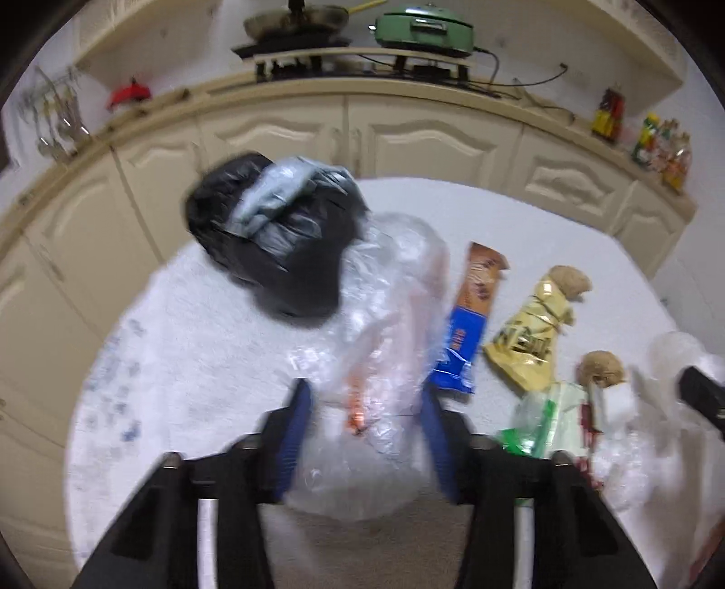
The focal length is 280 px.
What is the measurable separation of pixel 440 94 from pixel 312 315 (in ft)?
1.893

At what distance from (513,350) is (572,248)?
188mm

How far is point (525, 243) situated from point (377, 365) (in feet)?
0.671

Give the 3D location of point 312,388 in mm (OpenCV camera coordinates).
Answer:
(-24, 34, 126)

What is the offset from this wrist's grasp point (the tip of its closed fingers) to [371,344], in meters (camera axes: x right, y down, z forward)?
(0.004, -0.020, 0.009)

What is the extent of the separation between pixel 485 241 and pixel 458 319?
117 mm

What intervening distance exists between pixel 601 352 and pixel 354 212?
0.181 m

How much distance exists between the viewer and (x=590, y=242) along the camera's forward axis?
0.240m

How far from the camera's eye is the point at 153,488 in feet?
0.176

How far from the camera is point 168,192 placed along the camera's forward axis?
68.7 cm

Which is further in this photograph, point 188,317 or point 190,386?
point 188,317

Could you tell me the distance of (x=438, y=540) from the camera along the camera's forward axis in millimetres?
98

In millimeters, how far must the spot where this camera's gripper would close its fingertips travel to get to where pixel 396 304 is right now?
46

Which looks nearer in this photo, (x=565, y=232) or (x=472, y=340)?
(x=472, y=340)

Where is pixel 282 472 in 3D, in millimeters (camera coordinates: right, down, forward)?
(-25, 49, 75)

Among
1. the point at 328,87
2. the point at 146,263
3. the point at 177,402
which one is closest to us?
the point at 177,402

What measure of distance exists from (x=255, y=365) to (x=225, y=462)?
88 millimetres

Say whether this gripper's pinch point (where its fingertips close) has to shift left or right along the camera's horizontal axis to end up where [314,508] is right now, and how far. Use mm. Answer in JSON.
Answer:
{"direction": "left", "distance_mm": 23}

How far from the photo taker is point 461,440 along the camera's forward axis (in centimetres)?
8.3

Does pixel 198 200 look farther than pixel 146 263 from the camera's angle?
No

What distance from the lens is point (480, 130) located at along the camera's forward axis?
0.497 metres

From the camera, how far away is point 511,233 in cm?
24.3

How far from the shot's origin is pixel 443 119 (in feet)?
1.624

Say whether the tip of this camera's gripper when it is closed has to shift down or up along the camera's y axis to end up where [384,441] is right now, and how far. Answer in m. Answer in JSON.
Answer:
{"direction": "down", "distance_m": 0.023}

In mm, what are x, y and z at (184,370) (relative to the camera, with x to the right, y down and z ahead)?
(-112, 35, 148)

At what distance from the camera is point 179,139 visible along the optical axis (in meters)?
0.542

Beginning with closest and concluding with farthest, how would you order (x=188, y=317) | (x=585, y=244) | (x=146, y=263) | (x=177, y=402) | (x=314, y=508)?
1. (x=314, y=508)
2. (x=177, y=402)
3. (x=188, y=317)
4. (x=585, y=244)
5. (x=146, y=263)
